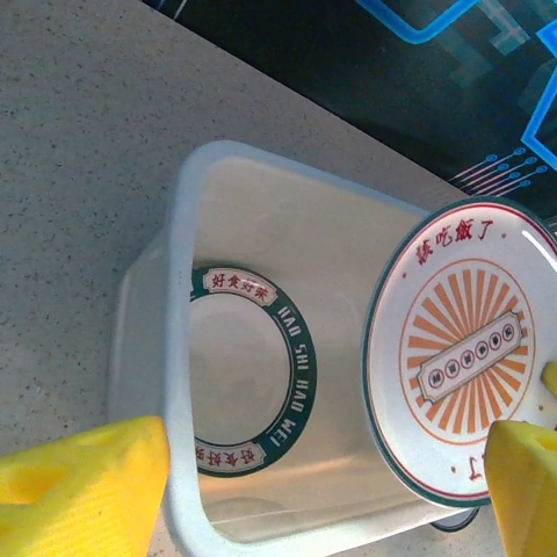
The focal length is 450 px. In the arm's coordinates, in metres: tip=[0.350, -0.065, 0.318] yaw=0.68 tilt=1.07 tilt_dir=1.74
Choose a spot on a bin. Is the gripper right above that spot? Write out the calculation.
Bin: at (180, 279)
Spot straight below the gripper: (32, 456)
Offset right in the image ≈ 0.015 m
Offset up in the image ≈ 0.081 m
Image right, in the arm's axes = (cos(yaw), sin(yaw)) = (cos(0.68), sin(0.68)) = (0.778, 0.629)
Image up, in the arm's axes = (-sin(yaw), cos(yaw)) = (-0.629, 0.778)
Move = offset right × image right + offset up × image up = 0.015 × (0.778, 0.629) + 0.081 × (-0.629, 0.778) = (-0.039, 0.072) m
Goal = tip + move = (0.350, -0.065) + (-0.039, 0.072) = (0.311, 0.007) m
Length of the move = √((-0.039)² + 0.072²) = 0.082 m
Lined up (within 0.02 m)? 0.082 ≥ 0.02, so no
